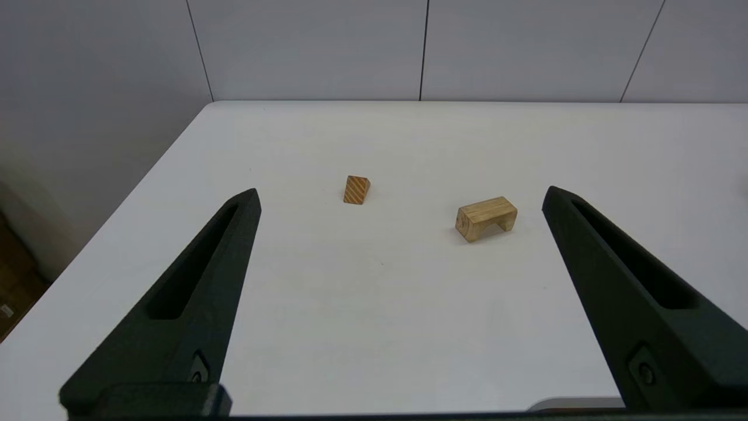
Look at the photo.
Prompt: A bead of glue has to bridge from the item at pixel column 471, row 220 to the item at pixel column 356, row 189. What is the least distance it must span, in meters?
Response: roughly 0.117 meters

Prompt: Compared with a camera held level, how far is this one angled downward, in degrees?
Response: roughly 38 degrees

